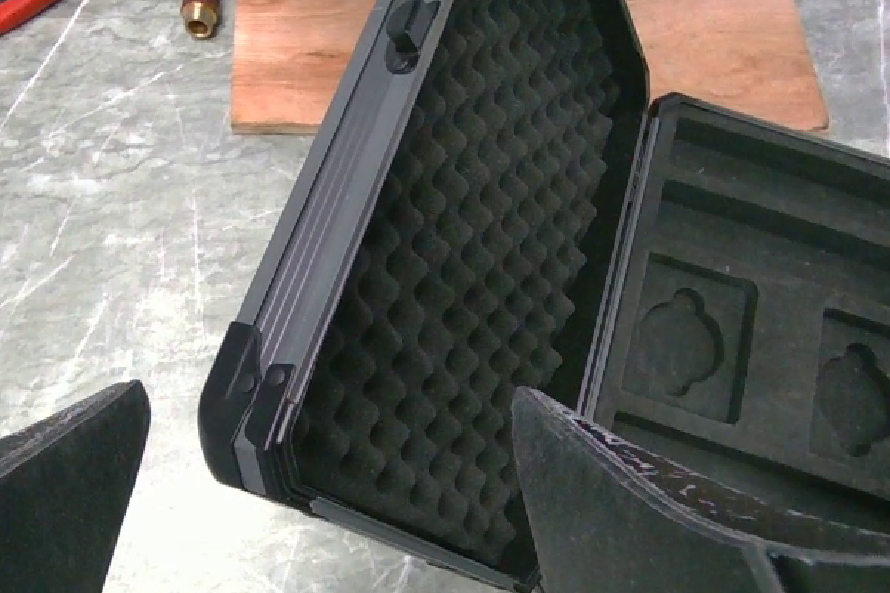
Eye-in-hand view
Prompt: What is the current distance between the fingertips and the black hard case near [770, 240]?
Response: Approx. 38.7 cm

